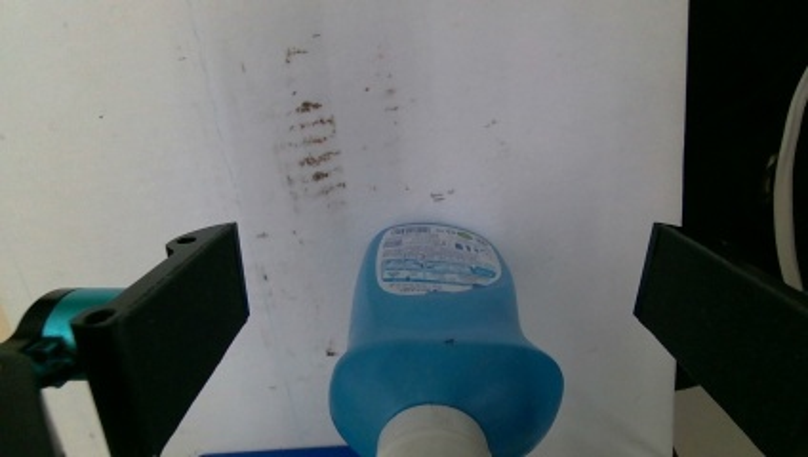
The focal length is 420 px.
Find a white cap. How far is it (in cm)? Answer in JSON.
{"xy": [429, 431], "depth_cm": 11.0}
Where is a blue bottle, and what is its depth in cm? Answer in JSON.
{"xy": [446, 387], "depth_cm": 12.5}
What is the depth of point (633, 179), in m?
0.273
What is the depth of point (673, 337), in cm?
9.0
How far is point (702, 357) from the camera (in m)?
0.082
